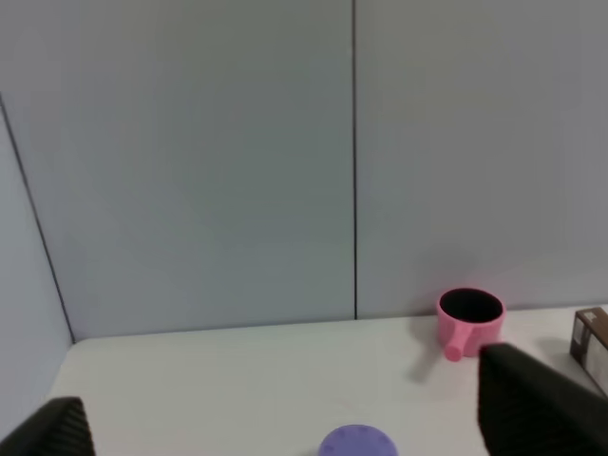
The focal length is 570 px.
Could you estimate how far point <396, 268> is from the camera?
727 millimetres

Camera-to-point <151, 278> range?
709 millimetres

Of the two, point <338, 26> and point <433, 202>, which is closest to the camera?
point <338, 26>

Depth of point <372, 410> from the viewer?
624 millimetres

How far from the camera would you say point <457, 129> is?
639 millimetres

